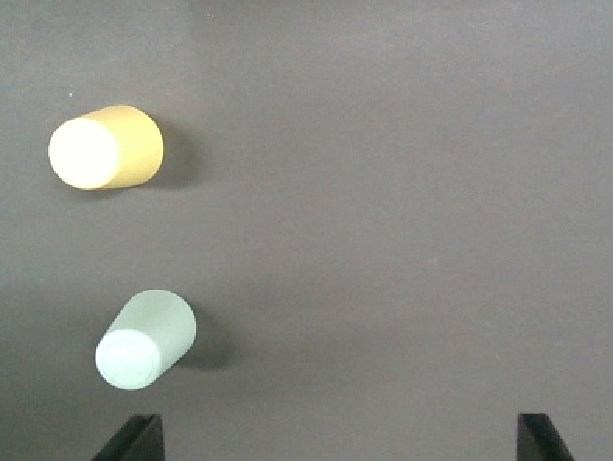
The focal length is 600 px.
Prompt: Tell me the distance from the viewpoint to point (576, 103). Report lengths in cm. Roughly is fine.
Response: The estimated depth of point (576, 103) from the camera is 54 cm.

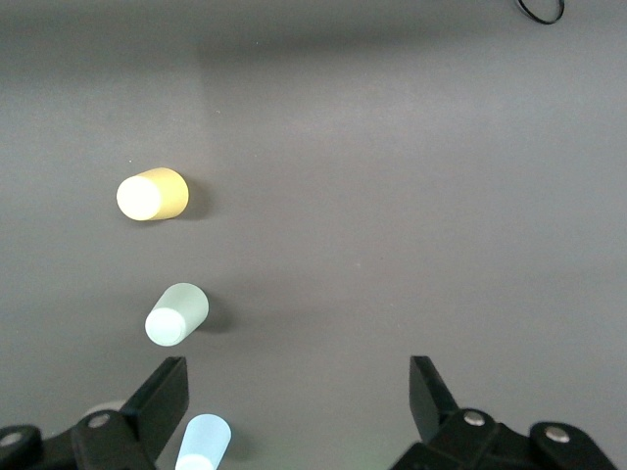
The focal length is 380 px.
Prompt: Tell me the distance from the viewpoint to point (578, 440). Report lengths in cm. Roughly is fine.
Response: The estimated depth of point (578, 440) from the camera is 9 cm.

